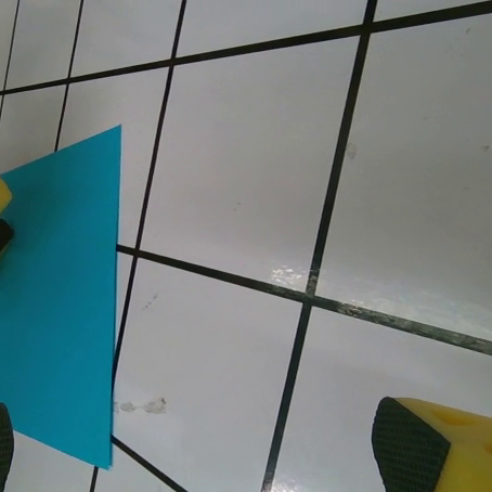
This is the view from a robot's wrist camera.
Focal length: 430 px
**how much further forward from the gripper tips to the blue paper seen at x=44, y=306
Roughly is fine.**
~174 millimeters

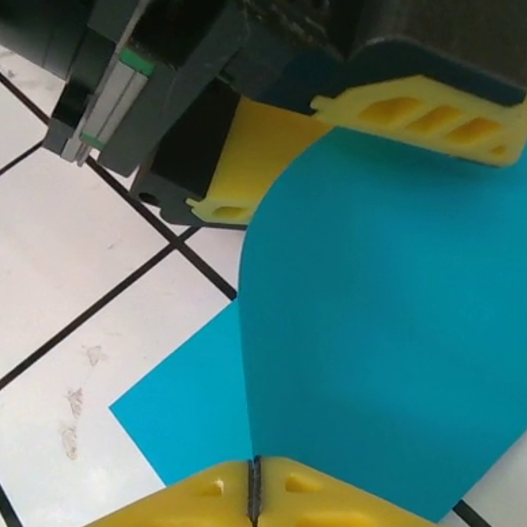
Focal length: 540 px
**how much further forward from the gripper tips to the teal-blue paper sheet seen at x=429, y=294
Roughly is fine.**
~61 millimeters

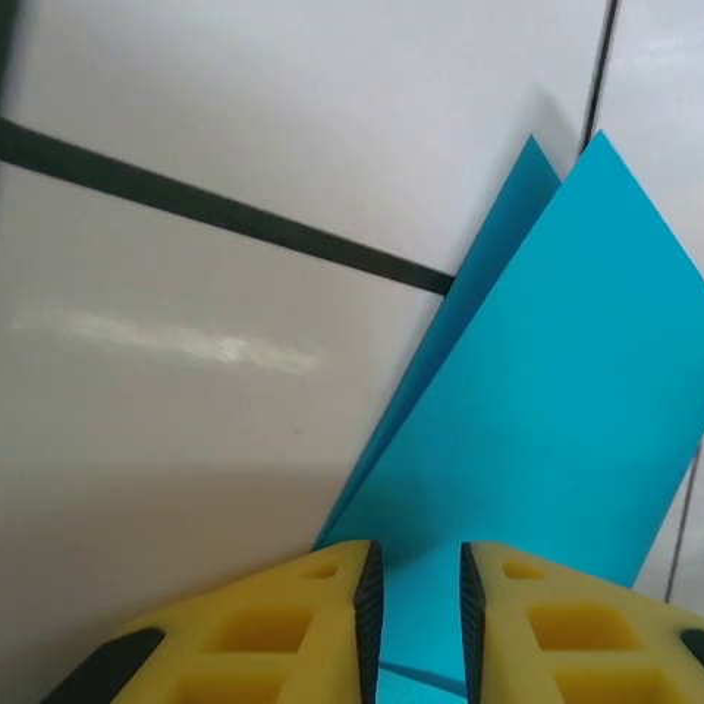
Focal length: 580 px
**how much further forward from the gripper tips to the blue paper seen at x=550, y=439
Roughly is fine.**
~33 millimeters

